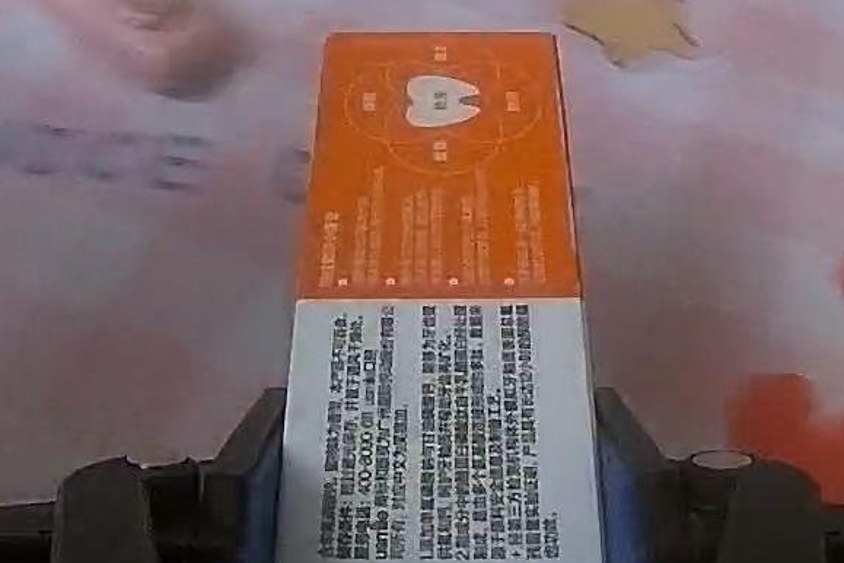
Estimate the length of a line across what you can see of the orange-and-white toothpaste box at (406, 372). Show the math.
Real size ≈ 3.5 cm
Edges: (288, 374), (591, 371)
Size in pixels = √((591 − 288)² + (374 − 371)²) = 303 px
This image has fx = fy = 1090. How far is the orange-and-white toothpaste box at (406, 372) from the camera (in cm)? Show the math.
Depth = focal length × real size ÷ size in pixels = 1090 × 3.5 ÷ 303 = 12.6 cm
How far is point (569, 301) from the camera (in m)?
0.132
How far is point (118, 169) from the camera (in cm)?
25.0
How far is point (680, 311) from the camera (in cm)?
23.1
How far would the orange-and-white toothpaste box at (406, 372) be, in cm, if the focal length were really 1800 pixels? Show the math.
Depth = focal length × real size ÷ size in pixels = 1800 × 3.5 ÷ 303 = 20.8 cm
